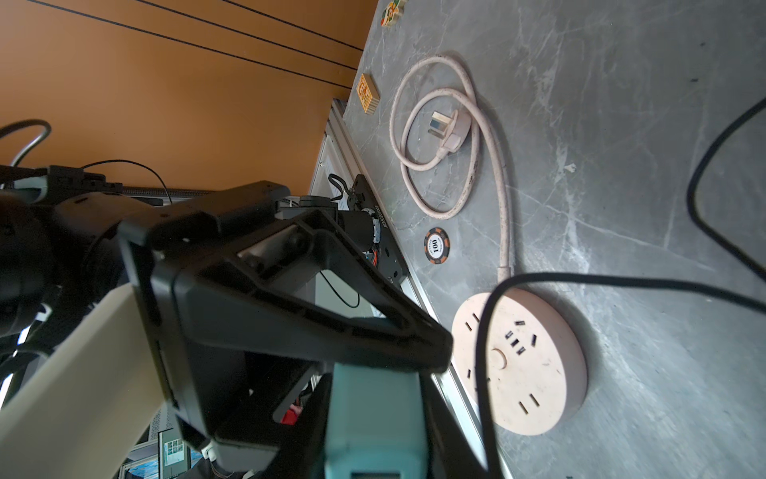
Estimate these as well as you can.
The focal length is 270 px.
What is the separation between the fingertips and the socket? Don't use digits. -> Sixteen centimetres.
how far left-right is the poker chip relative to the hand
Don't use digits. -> Seven centimetres right.
